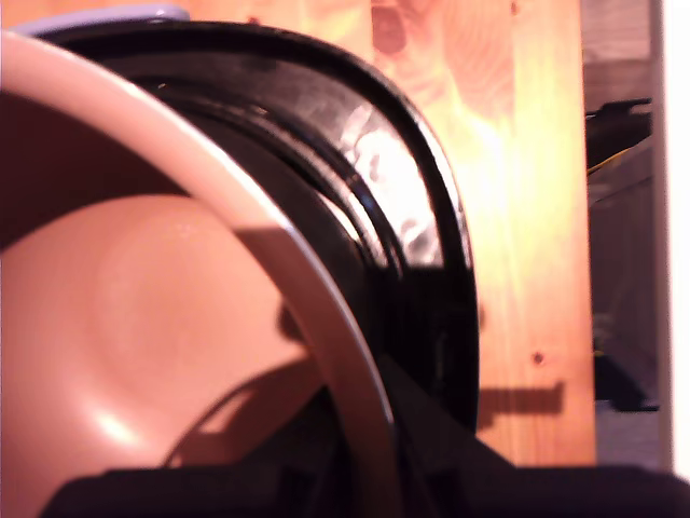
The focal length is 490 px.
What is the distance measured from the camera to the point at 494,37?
0.344 m

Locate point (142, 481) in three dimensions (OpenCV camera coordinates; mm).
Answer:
(-25, 27, 59)

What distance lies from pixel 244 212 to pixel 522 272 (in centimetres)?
29.1

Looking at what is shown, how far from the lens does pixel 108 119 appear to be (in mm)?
81

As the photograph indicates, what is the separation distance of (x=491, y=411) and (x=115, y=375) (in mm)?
260

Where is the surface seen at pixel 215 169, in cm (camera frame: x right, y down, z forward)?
(-2.2, -1.5, 8.1)

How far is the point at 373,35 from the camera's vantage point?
355 millimetres

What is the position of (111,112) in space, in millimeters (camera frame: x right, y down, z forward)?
(-39, -24, 81)

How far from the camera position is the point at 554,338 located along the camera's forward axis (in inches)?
13.22

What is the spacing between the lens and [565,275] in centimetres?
33.5

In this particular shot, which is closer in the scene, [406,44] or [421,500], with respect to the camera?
[421,500]

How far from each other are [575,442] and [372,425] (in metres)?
0.299

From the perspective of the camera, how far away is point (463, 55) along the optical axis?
34.7 centimetres

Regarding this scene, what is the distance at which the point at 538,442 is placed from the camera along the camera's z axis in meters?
0.335

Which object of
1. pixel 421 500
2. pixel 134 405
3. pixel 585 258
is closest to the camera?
pixel 421 500

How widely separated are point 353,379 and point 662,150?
1.049 ft

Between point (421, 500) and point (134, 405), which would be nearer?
point (421, 500)

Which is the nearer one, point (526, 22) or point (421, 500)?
point (421, 500)

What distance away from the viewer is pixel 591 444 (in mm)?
332

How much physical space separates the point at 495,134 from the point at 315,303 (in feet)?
0.965

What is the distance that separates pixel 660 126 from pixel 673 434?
0.199 meters

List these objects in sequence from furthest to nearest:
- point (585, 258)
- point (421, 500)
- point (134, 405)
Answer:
1. point (585, 258)
2. point (134, 405)
3. point (421, 500)

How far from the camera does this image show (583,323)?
1.095 ft
